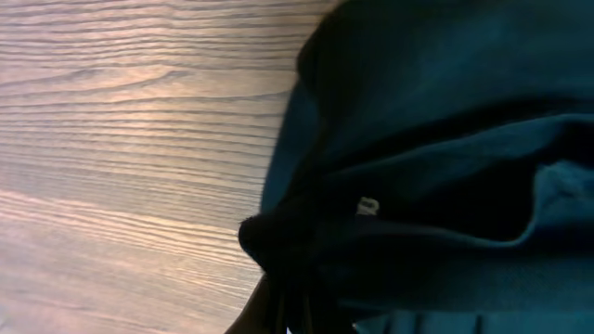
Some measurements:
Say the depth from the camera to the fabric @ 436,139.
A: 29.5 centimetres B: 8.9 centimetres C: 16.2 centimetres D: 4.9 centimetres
C: 16.2 centimetres
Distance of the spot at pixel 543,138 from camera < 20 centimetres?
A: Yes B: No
A: Yes
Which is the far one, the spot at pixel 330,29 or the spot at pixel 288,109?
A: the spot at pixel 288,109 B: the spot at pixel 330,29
A: the spot at pixel 288,109
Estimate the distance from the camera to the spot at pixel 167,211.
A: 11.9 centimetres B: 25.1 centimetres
B: 25.1 centimetres
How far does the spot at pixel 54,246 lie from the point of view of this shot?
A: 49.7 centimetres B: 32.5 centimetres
B: 32.5 centimetres
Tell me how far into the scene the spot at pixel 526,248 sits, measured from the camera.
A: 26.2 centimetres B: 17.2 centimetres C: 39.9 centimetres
B: 17.2 centimetres
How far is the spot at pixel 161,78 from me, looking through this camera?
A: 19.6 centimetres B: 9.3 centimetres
A: 19.6 centimetres
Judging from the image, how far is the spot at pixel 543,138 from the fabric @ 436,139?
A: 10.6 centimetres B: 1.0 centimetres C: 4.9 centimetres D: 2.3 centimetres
C: 4.9 centimetres
